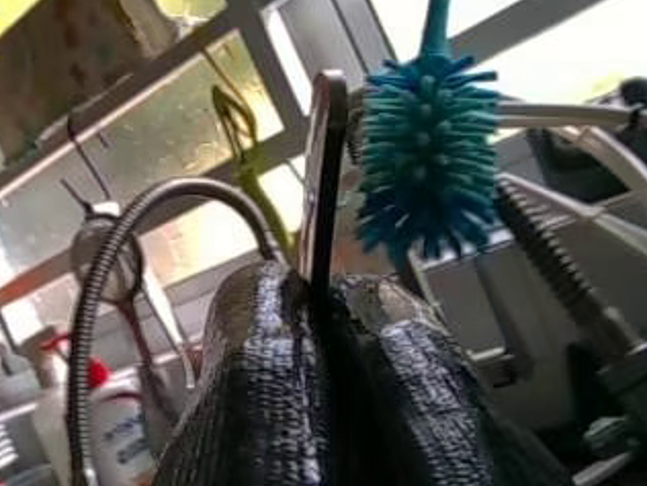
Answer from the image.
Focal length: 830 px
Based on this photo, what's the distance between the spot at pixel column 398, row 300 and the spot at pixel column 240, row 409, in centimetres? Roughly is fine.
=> Approximately 3 cm.
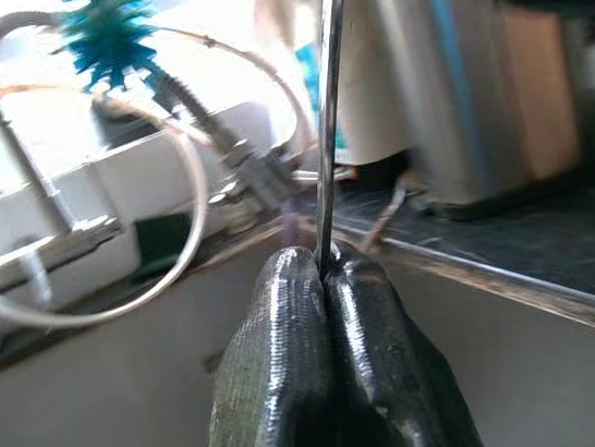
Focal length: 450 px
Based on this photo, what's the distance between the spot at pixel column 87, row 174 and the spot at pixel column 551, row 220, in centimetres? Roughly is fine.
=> Approximately 40 cm.
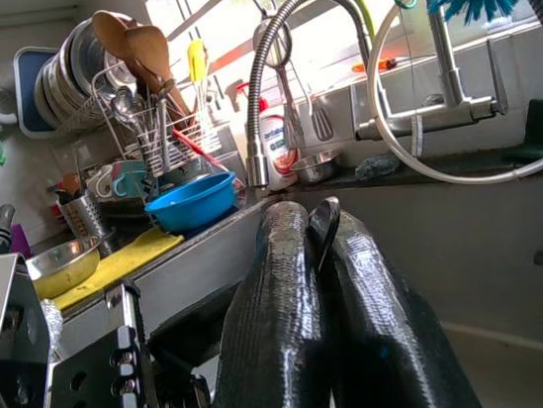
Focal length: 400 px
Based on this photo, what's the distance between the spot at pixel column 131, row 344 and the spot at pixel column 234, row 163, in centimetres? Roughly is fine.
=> Approximately 67 cm.
